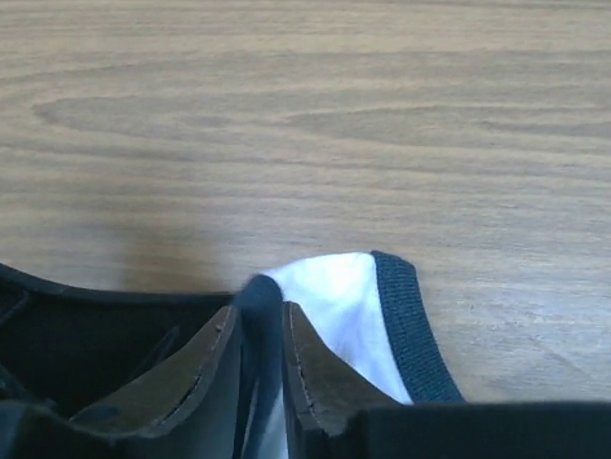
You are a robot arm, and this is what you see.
Relative to the camera, the surface at (134, 304) sits at a depth of 6 inches.
The surface at (13, 80) appears at a camera distance of 9 inches.
In camera coordinates, the surface at (12, 43) has a depth of 9 inches.
The surface at (450, 248) is more remote from the camera than the surface at (559, 420) by 6 inches.
In this image, the depth of the surface at (503, 329) is roughly 7 inches.
From the surface at (503, 329) to the surface at (134, 304) it is 5 inches.
The distance of the surface at (12, 43) from the surface at (450, 248) is about 8 inches.
